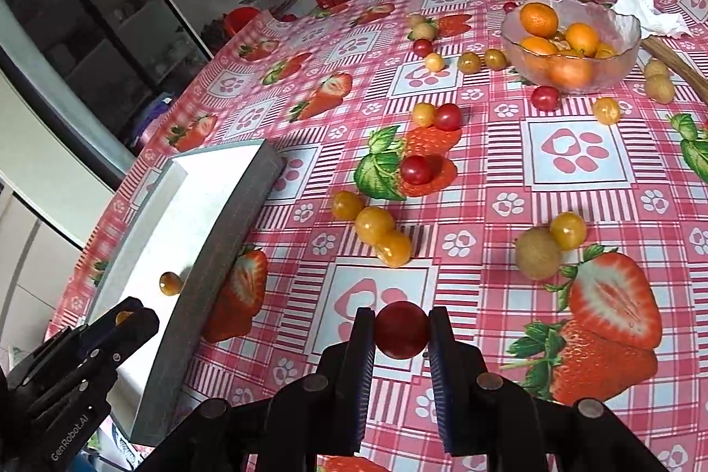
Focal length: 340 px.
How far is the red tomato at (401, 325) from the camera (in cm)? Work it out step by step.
Physical span ≈ 2.1 cm
Opposite edges: (401, 300), (401, 358)
Span in pixels = 358 - 300 = 58 px
Depth = focal length * physical span / span in pixels = 340 * 2.1 / 58 = 12.3 cm
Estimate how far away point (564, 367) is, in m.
0.14
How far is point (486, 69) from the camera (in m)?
0.29
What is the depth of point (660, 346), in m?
0.12
